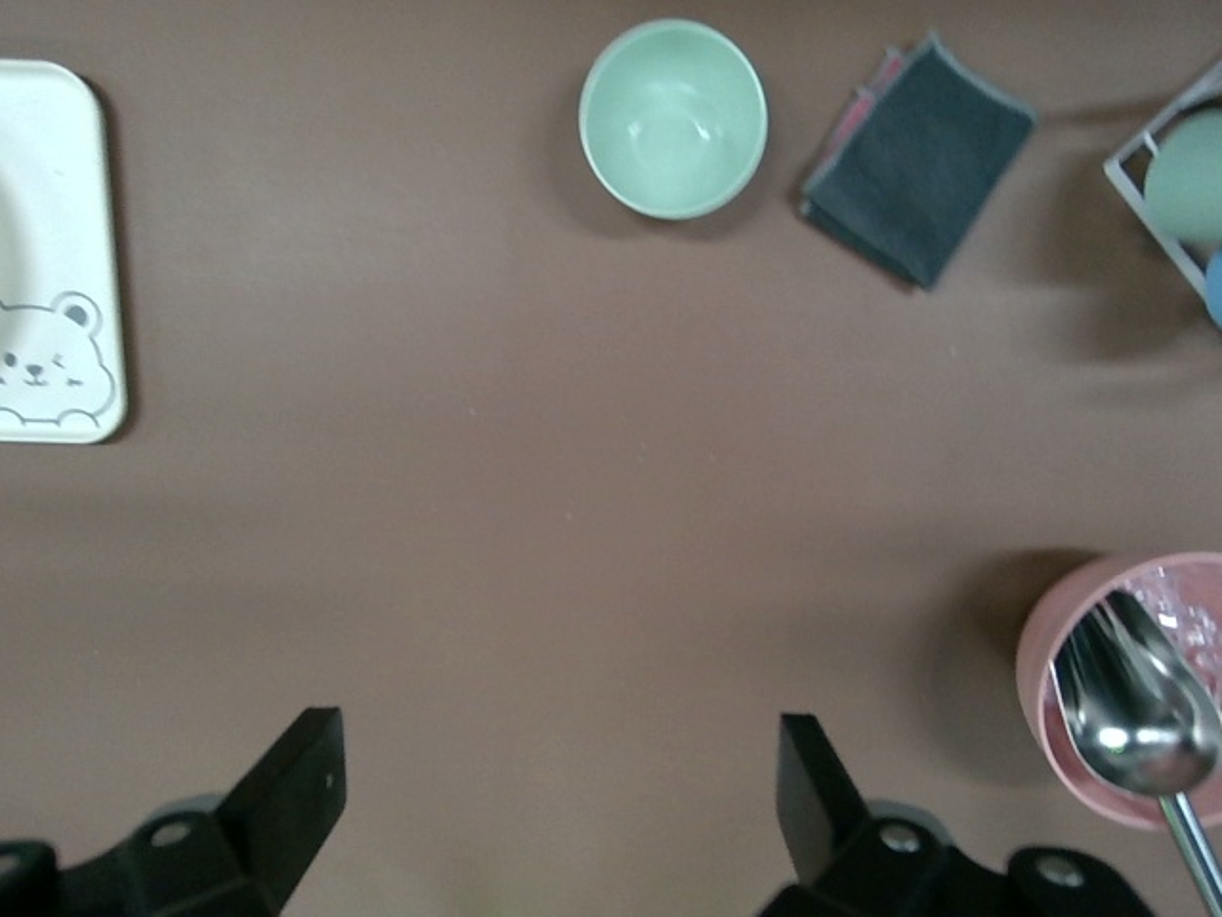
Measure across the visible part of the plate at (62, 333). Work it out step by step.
True size ≈ 26.6 cm
Edges: (63, 69), (63, 442)
Size in the image = 442 - 69 = 373 px
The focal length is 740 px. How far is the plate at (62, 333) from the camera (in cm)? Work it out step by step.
Depth = focal length × true size / size in the image = 740 × 26.6 / 373 = 52.8 cm
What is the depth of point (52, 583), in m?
0.58
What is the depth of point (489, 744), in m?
0.60
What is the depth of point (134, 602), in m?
0.58
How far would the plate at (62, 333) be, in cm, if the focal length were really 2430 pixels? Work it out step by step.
Depth = focal length × true size / size in the image = 2430 × 26.6 / 373 = 173.3 cm
